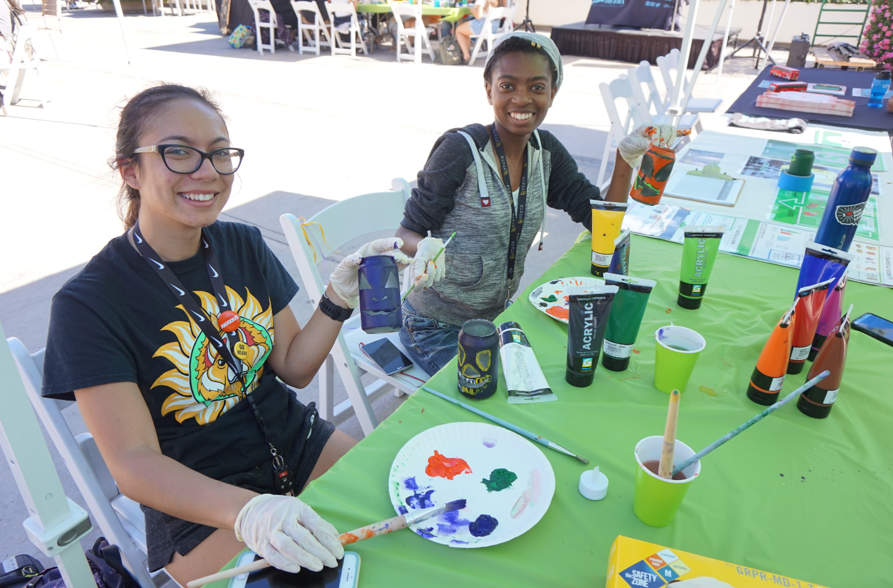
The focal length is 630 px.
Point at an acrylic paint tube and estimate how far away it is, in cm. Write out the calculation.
Position in the image: (833, 365)
Opposite edges: (811, 416), (850, 306)
Size in the image = sqrt((850 - 811)**2 + (416 - 306)**2) = 117 px
Actual size ~ 16.2 cm
Distance from the camera = focal length * actual size / size in the image = 630 * 16.2 / 117 = 87.2 cm
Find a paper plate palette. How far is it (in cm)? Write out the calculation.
Position in the image: (473, 478)
Opposite edges: (390, 476), (554, 490)
Size in the image = sqrt((554 - 390)**2 + (490 - 476)**2) = 165 px
Actual size ~ 20.7 cm
Distance from the camera = focal length * actual size / size in the image = 630 * 20.7 / 165 = 79.0 cm
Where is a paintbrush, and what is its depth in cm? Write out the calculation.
Position in the image: (509, 424)
Opposite edges: (422, 387), (588, 462)
Size in the image = sqrt((588 - 422)**2 + (462 - 387)**2) = 182 px
Actual size ~ 24.5 cm
Distance from the camera = focal length * actual size / size in the image = 630 * 24.5 / 182 = 84.8 cm
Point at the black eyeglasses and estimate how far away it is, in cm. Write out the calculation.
Position in the image: (195, 158)
Opposite edges: (133, 151), (241, 161)
Size in the image = sqrt((241 - 133)**2 + (161 - 151)**2) = 108 px
Actual size ~ 16.5 cm
Distance from the camera = focal length * actual size / size in the image = 630 * 16.5 / 108 = 96.2 cm
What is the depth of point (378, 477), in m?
0.793
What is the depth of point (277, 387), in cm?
112.1
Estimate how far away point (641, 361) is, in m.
1.017
